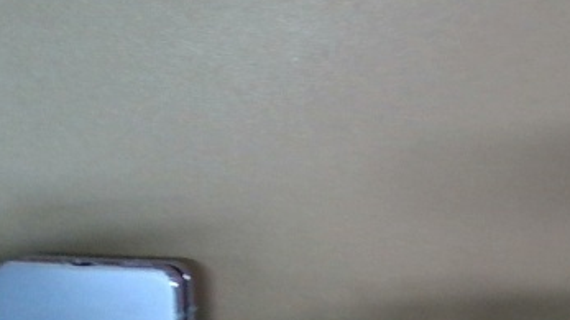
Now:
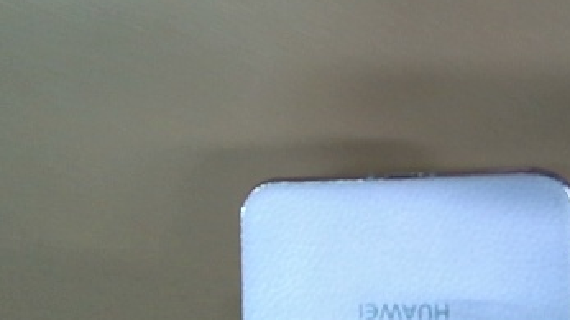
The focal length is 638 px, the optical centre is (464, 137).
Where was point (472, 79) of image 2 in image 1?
out of view
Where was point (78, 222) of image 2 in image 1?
out of view
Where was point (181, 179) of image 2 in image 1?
out of view
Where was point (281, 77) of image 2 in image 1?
out of view
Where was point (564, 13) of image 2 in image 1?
out of view
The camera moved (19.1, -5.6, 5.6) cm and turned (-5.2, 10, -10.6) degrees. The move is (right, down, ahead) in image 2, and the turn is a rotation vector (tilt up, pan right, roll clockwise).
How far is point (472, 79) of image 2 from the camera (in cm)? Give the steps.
Same point in image 1: out of view, so can't triangulate
Estimated depth ≈ 19.2 cm
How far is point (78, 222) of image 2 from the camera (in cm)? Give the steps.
Same point in image 1: out of view, so can't triangulate
Estimated depth ≈ 18.9 cm
